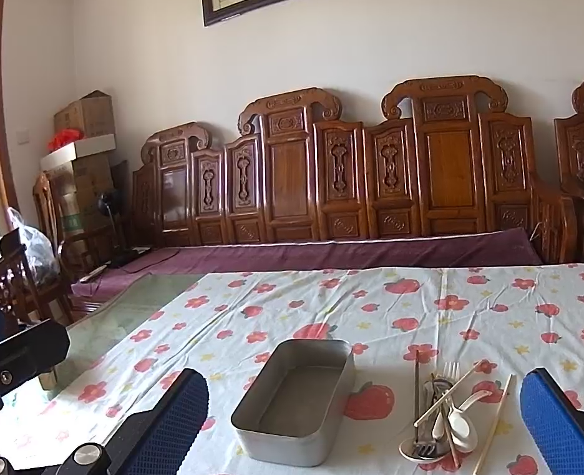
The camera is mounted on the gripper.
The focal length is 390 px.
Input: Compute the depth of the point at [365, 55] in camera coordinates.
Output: Approximately 1527 millimeters
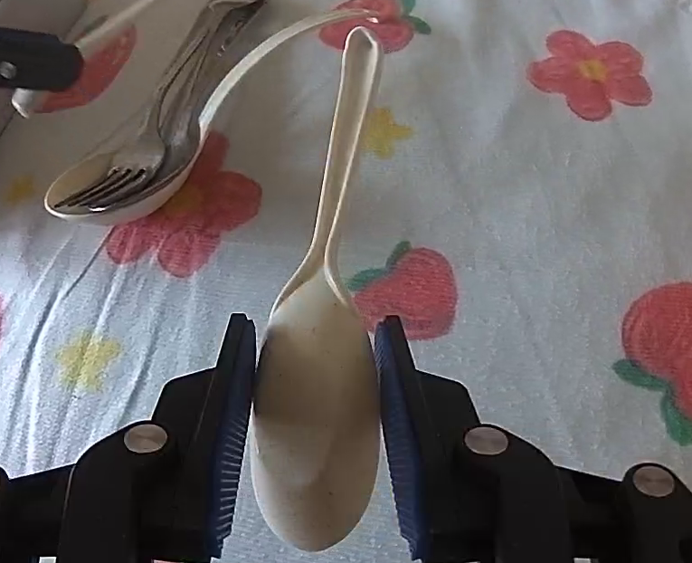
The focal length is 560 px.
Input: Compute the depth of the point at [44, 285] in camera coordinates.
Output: Approximately 208 millimeters
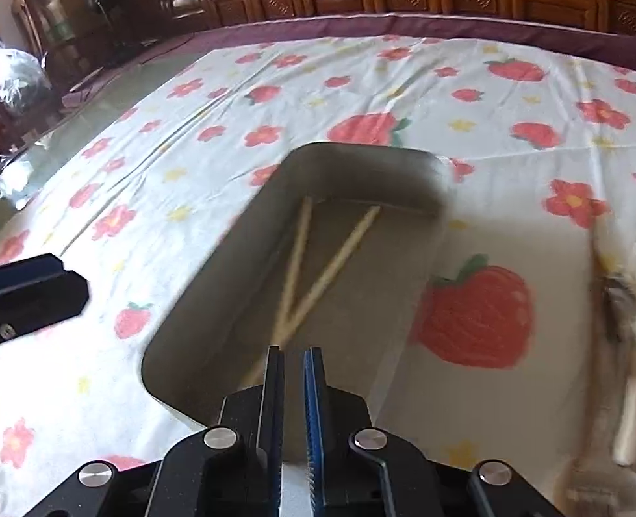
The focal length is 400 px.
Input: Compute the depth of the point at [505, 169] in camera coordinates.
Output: Approximately 309 millimeters
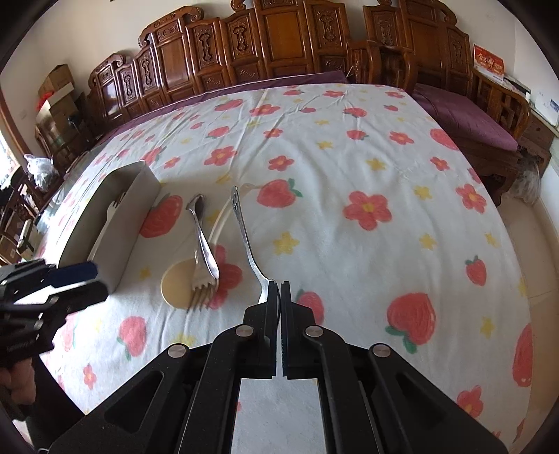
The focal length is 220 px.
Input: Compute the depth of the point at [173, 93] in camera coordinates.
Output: Approximately 1072 millimeters
